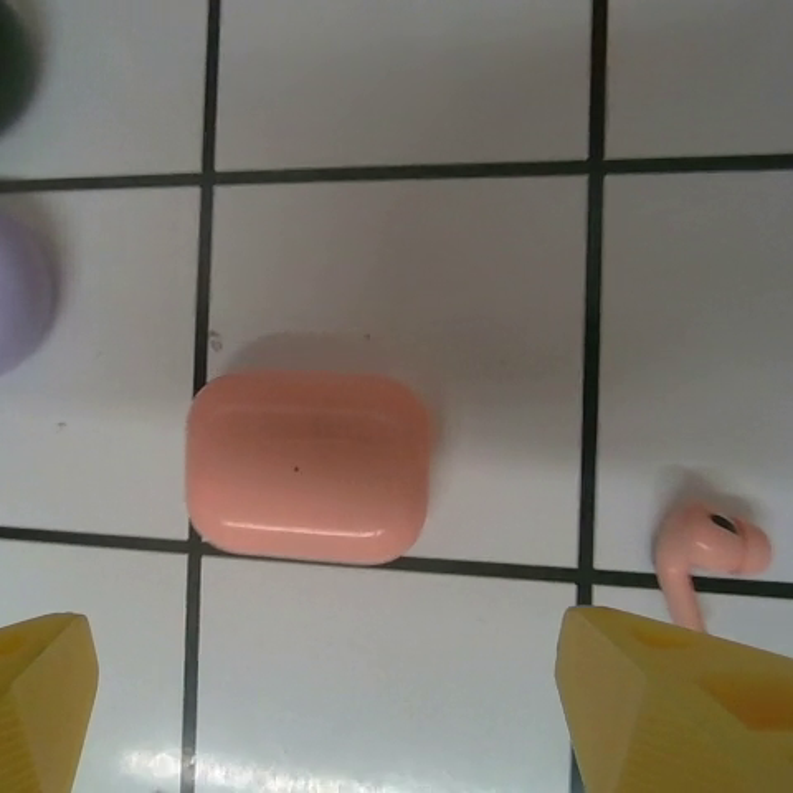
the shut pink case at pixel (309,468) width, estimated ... 5.9 cm
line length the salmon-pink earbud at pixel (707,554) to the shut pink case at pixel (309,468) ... 9.0 cm
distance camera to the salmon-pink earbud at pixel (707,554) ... 14.2 cm
